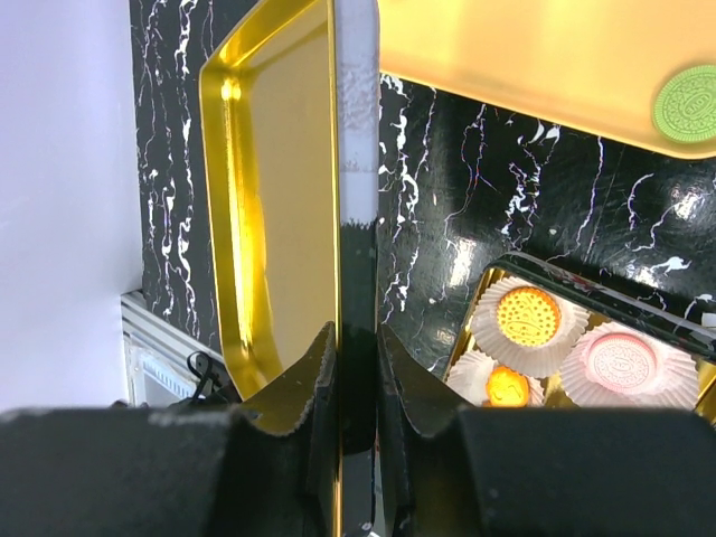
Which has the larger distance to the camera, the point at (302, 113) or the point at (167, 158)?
point at (167, 158)
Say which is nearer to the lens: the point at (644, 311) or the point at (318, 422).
point at (318, 422)
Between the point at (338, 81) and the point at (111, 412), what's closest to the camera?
point at (111, 412)
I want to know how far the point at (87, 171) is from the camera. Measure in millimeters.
629
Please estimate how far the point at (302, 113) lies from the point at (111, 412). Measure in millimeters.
166
